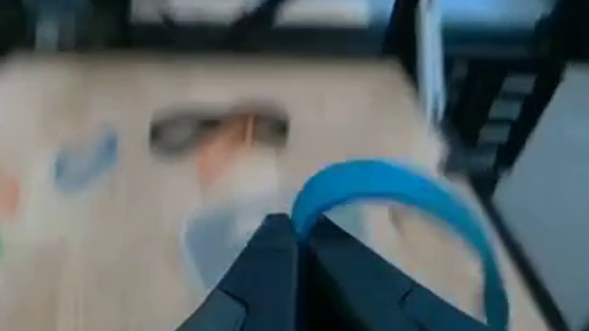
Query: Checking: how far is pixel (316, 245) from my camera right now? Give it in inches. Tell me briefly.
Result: Pixel (316, 245) has a depth from the camera of 3.6 inches.
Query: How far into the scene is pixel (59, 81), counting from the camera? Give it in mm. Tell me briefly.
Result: The z-distance from the camera to pixel (59, 81) is 596 millimetres.
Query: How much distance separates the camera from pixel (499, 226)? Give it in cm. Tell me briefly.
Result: The camera is separated from pixel (499, 226) by 54.1 centimetres.
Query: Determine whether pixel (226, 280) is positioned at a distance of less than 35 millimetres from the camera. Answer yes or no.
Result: No
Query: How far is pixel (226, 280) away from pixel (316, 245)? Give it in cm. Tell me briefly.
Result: The 3D distance between pixel (226, 280) and pixel (316, 245) comes to 1.9 centimetres.
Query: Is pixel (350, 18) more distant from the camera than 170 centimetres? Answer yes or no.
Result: No
